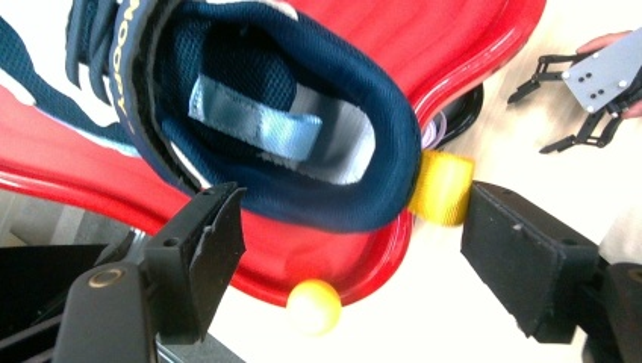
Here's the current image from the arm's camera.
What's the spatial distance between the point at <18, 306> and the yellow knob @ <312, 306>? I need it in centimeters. 134.2 cm
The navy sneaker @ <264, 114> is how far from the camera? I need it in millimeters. 137 mm
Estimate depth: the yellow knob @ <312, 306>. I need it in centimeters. 18.1 cm
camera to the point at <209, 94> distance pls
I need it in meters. 0.134 m
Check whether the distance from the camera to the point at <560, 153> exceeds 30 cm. yes
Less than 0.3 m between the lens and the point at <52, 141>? yes
